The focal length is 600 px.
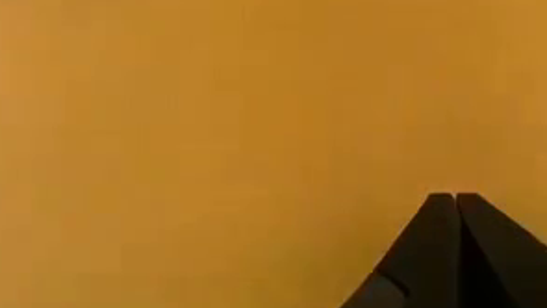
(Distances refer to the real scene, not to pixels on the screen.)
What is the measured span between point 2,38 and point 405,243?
82 millimetres

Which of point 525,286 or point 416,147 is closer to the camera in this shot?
point 525,286

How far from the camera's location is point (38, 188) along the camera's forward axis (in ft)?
0.392

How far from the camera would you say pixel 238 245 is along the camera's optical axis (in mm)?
118

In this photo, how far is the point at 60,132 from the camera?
11.9 cm

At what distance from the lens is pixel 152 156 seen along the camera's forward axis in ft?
0.388

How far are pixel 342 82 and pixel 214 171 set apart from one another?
0.029 m

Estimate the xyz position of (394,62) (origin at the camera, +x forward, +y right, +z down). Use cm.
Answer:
(11.5, 2.4, -1.8)

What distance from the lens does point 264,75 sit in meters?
0.116

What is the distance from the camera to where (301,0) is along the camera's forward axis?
115mm

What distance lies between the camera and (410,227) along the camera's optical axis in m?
0.089

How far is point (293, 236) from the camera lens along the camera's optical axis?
11.8 cm

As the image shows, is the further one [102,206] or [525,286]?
[102,206]

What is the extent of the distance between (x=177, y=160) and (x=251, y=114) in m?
0.016

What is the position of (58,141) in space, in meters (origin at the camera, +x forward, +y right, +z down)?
(0.119, -0.038, -0.003)

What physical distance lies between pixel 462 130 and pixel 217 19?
2.05 inches

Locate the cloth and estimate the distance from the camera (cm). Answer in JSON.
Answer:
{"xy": [256, 84], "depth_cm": 11.7}
